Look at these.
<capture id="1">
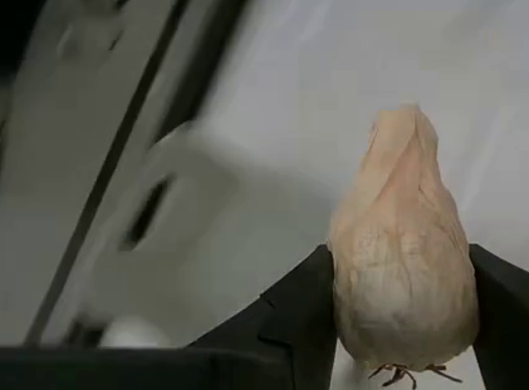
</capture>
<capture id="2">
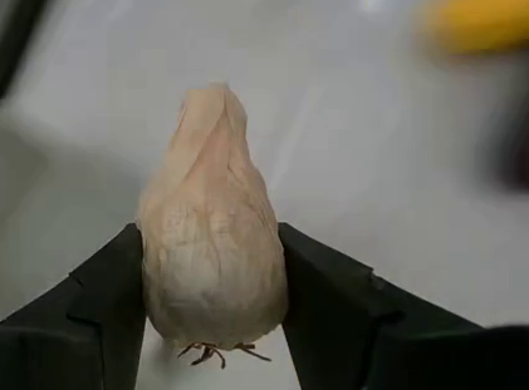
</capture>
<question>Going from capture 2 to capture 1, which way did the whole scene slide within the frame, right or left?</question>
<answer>right</answer>
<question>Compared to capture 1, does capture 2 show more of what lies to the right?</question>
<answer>yes</answer>
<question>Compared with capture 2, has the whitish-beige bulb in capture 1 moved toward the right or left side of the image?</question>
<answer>right</answer>
